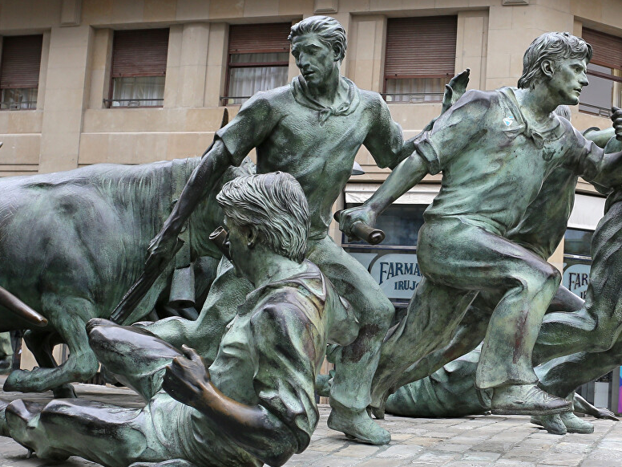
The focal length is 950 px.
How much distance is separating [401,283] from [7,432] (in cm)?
1213

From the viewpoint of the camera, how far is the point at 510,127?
470 cm

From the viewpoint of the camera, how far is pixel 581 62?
4730mm

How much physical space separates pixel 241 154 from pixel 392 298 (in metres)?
11.1

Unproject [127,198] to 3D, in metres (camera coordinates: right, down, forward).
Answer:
(-1.18, -0.22, 6.12)

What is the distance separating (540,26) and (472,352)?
31.9 ft

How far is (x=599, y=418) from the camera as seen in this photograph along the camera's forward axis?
7.08 metres

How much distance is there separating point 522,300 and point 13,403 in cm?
231

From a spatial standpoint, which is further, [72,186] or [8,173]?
[8,173]

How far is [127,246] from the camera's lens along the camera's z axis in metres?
6.00

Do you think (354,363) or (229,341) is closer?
(229,341)

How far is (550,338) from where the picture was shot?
217 inches

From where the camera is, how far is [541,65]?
4.73 metres

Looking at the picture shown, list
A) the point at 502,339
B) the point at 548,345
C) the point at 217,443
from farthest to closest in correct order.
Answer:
the point at 548,345 → the point at 502,339 → the point at 217,443

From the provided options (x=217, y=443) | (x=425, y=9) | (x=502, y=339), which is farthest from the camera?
(x=425, y=9)

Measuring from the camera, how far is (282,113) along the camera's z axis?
15.1ft

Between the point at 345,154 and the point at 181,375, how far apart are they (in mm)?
2196

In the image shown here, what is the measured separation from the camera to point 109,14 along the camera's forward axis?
694 inches

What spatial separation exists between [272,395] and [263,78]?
14520 mm

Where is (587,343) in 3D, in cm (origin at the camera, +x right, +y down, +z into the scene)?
(162, 65, 554)

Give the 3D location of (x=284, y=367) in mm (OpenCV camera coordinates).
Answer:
(-79, 408, 2878)

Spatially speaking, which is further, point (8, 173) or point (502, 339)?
point (8, 173)

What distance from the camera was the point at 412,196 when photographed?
1525 cm
